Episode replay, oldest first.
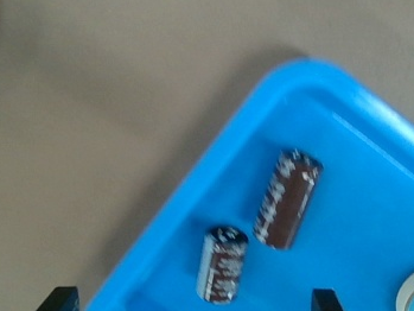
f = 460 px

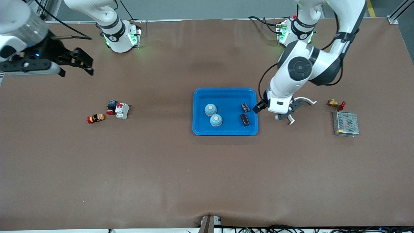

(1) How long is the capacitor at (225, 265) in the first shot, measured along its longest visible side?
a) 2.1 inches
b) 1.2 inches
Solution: a
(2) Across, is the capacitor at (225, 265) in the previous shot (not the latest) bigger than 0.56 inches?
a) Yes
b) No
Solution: a
